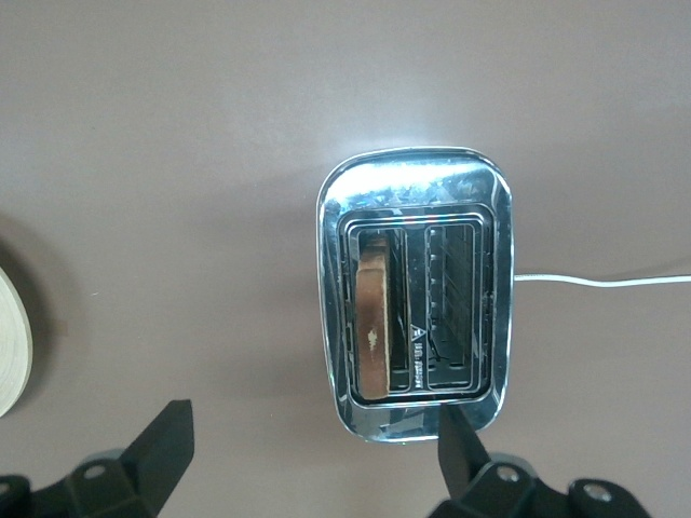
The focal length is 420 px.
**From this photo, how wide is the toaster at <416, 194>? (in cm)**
15.4 centimetres.

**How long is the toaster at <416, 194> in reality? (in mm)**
246 millimetres.

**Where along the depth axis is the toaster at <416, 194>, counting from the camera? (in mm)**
313 millimetres.

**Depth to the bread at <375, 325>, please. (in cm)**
28.9 centimetres.

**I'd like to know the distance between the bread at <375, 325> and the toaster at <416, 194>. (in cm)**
10.2 centimetres.

